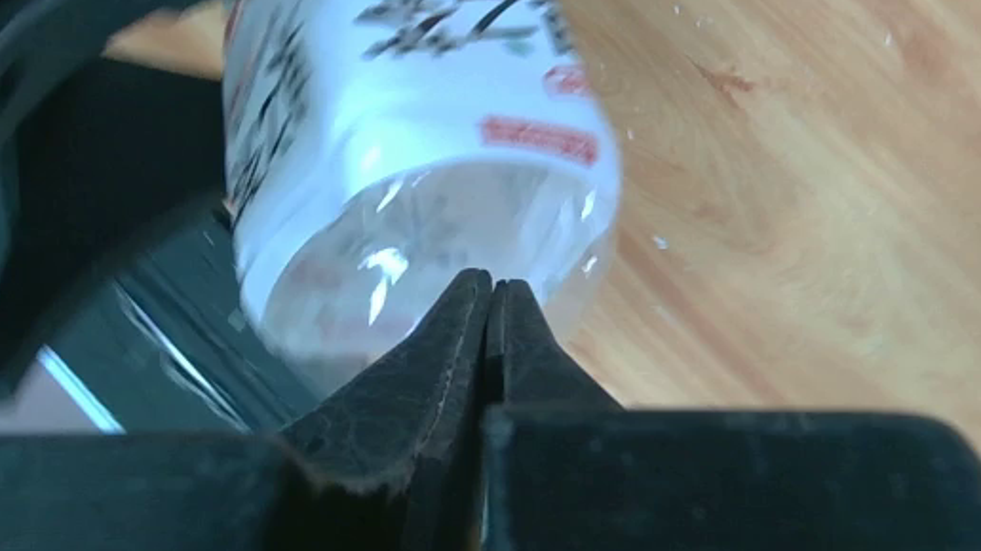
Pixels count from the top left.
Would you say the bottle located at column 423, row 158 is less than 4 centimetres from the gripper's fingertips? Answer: Yes.
